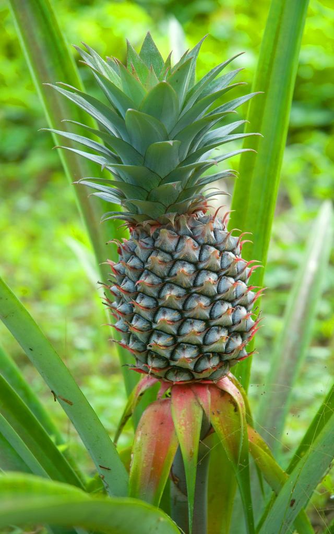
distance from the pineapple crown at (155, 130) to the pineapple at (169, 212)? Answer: ~67 mm
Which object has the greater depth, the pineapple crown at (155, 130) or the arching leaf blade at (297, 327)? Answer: the arching leaf blade
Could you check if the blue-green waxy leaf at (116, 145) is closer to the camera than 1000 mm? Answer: yes
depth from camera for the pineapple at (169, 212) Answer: ~590 mm
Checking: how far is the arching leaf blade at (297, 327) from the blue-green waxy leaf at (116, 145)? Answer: ~345 mm
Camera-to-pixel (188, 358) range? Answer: ~573 mm
